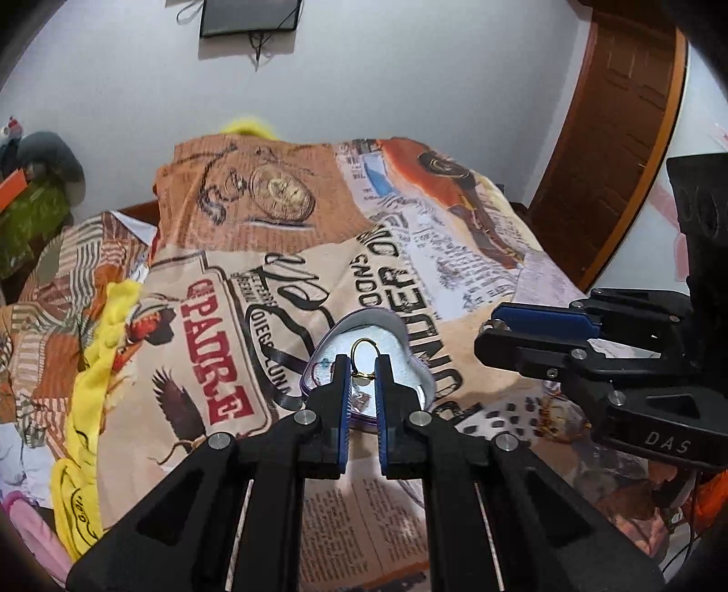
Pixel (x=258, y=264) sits 39 centimetres from the camera.
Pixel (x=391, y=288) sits 30 centimetres from the camera.
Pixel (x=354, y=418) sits 19 centimetres from the camera.
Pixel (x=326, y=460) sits 7 centimetres from the camera.
